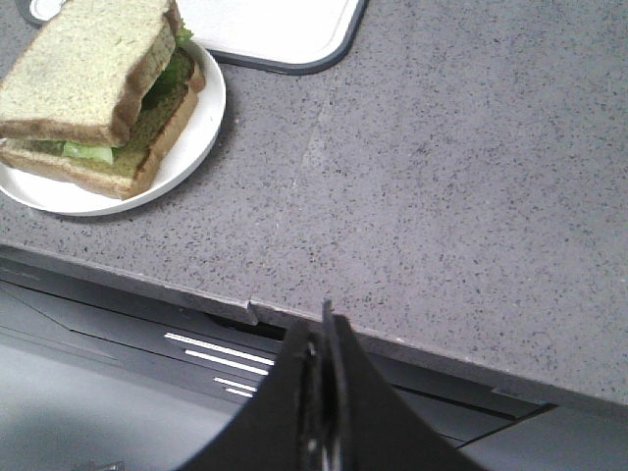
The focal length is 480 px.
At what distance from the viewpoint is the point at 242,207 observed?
34.0 centimetres

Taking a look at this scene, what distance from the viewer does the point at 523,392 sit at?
29.0 centimetres

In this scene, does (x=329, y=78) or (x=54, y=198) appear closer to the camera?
(x=54, y=198)

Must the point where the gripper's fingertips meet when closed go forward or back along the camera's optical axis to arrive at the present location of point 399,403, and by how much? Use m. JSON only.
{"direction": "back", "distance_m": 0.040}

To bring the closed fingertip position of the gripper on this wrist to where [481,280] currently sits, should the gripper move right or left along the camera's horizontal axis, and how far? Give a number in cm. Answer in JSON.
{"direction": "right", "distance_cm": 10.4}

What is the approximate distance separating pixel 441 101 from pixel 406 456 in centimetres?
35.0

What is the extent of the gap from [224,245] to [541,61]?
0.956 feet

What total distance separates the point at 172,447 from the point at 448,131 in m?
1.009

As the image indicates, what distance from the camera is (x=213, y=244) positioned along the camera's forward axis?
0.327m

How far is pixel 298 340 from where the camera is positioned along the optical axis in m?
0.100

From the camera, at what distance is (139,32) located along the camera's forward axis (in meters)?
0.329

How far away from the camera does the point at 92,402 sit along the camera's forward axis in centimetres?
114.5

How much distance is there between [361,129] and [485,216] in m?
0.112

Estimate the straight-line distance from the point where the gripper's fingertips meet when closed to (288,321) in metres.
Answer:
0.200

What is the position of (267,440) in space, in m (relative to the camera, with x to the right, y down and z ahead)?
(-0.006, 0.030, 0.068)

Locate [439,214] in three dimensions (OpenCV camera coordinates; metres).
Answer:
(0.087, -0.007, 0.328)

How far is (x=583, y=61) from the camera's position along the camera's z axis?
0.390 metres

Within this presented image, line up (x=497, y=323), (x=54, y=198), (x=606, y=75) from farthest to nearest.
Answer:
1. (x=606, y=75)
2. (x=54, y=198)
3. (x=497, y=323)

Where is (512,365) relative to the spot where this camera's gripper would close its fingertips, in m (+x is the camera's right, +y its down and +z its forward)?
(0.112, 0.048, 0.160)

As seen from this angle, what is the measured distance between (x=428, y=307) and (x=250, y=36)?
27.4 centimetres

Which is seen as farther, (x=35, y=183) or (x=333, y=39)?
(x=333, y=39)

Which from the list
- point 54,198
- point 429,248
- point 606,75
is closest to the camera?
point 429,248

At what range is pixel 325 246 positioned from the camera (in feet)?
1.053

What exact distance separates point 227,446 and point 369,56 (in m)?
0.385

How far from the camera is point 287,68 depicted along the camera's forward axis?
39.5 cm

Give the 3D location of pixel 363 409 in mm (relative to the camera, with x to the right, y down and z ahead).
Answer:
(8, 29, 75)
